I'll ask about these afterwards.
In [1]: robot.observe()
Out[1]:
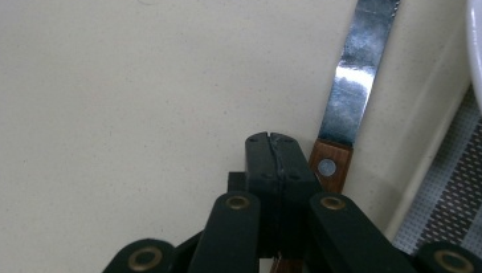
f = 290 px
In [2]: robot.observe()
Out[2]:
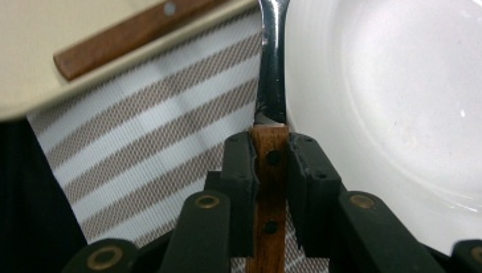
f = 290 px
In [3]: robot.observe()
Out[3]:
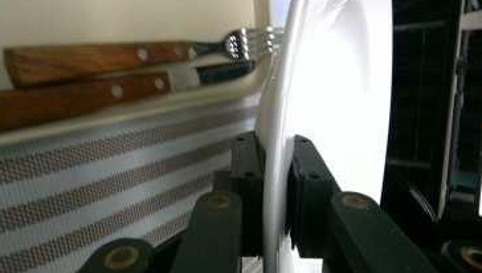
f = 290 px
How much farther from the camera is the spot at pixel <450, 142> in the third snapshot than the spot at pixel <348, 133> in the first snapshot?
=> 106.0 centimetres
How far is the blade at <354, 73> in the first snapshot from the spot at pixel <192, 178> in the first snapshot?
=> 7.7 centimetres
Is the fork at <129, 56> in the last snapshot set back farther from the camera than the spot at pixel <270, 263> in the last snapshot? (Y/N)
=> Y
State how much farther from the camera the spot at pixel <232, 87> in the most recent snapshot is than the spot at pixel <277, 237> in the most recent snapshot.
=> 15.7 centimetres
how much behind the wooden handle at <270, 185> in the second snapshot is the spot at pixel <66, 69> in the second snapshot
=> 4.3 centimetres
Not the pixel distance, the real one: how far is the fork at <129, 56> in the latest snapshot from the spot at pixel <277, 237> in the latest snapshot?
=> 12.8 centimetres
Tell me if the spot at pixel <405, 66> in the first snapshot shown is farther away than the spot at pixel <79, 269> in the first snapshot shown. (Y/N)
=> N
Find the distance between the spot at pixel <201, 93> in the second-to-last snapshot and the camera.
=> 15.5 centimetres
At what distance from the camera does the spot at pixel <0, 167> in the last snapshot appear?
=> 12.8 centimetres
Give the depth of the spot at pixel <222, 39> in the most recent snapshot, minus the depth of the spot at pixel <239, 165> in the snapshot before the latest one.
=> 14.6 centimetres
